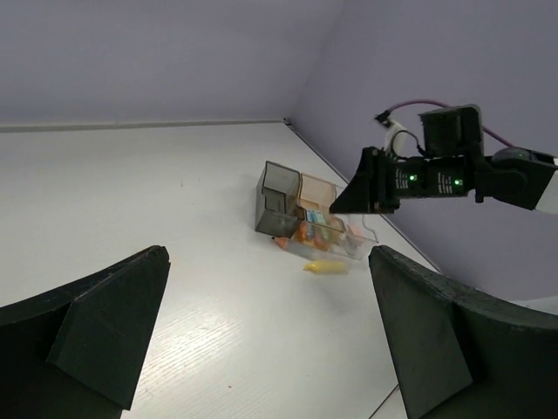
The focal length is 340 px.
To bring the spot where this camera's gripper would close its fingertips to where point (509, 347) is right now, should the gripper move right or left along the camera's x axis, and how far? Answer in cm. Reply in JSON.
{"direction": "right", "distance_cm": 4.6}

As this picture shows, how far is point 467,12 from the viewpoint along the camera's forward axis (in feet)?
2.298

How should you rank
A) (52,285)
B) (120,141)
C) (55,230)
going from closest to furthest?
(52,285) → (55,230) → (120,141)

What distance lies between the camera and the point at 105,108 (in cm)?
69.3

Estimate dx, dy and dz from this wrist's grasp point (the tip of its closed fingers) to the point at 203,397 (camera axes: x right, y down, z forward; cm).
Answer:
(-8.8, 20.4, 25.9)

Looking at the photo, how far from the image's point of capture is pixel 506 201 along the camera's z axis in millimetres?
399

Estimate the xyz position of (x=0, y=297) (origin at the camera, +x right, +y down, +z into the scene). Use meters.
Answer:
(-0.327, 0.096, 0.393)

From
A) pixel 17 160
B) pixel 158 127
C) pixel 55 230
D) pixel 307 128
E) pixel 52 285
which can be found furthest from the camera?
pixel 307 128

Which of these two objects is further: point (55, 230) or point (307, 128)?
point (307, 128)

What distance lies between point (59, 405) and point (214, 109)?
86.7 centimetres

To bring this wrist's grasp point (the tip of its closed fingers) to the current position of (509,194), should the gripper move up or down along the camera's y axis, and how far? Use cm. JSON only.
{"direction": "up", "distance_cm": 4.0}

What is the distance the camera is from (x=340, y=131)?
98.3 cm

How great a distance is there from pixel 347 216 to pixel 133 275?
0.713 meters

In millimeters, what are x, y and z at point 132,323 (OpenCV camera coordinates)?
(-51, 37, 116)

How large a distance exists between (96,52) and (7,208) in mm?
315

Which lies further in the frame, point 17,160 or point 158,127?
point 158,127

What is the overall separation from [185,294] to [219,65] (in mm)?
551

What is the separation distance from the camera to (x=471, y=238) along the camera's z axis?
79.2 centimetres

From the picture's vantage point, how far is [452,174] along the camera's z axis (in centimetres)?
40.4

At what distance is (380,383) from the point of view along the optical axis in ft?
1.720

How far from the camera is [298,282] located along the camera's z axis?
1.981 ft

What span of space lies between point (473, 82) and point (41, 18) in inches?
31.74

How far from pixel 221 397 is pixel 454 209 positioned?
666mm

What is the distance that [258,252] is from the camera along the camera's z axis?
24.22 inches

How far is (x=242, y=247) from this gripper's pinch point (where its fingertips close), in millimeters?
464

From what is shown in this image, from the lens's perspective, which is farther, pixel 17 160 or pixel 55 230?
pixel 17 160

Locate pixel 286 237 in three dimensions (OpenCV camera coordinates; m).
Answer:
(0.009, 0.045, 0.661)
